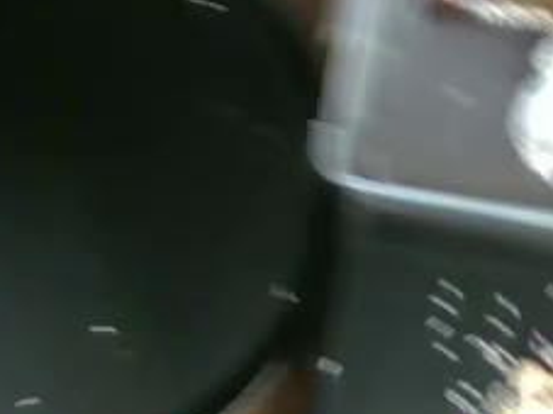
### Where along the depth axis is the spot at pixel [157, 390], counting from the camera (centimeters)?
Its depth is about 47.6 cm.

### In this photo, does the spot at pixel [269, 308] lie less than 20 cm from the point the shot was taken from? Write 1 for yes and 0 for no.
0

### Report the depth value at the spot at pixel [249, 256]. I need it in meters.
Around 0.487 m.

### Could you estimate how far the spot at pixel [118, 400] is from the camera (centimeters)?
It's 47.8 cm away.

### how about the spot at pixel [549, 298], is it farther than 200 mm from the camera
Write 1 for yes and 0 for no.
1

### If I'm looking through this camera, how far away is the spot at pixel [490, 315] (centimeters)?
Estimated at 46.6 cm.

